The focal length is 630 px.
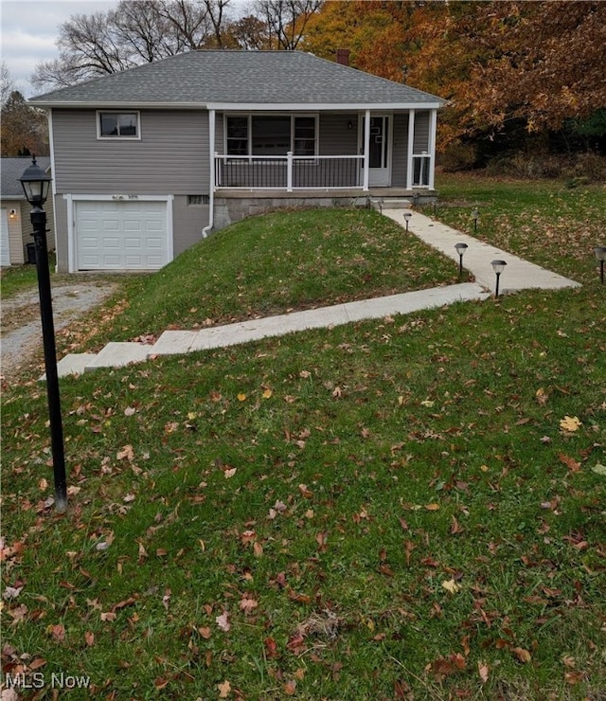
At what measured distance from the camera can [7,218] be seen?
894 inches

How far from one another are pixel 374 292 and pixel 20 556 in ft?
18.9

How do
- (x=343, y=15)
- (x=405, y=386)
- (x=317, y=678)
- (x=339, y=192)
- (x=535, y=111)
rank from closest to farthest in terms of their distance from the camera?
(x=317, y=678) → (x=405, y=386) → (x=535, y=111) → (x=339, y=192) → (x=343, y=15)

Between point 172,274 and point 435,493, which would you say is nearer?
point 435,493

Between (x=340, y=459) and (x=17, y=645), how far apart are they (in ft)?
7.36

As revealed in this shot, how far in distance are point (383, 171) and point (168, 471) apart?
15.5m

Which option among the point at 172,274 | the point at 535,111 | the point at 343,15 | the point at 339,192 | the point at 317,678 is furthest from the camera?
the point at 343,15

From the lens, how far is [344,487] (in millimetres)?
4168

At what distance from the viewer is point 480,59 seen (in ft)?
65.3

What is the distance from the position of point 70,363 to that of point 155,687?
15.9 feet

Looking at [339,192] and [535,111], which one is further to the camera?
[339,192]

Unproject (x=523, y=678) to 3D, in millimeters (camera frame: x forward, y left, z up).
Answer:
(2787, -980, -1460)

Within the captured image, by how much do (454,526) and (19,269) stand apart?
2159cm

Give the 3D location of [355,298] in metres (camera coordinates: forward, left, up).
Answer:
(8.41, -0.71, 0.69)

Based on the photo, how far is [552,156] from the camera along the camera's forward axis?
2575cm

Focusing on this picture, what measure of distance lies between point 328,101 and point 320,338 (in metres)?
11.7

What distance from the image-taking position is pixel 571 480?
394 cm

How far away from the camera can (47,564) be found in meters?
3.81

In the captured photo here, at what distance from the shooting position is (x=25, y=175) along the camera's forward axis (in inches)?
162

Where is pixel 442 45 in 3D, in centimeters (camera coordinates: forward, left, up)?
(912, -203, 444)

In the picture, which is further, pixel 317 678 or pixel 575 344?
pixel 575 344

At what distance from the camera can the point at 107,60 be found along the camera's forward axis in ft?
134

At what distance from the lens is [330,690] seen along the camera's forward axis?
9.32 feet
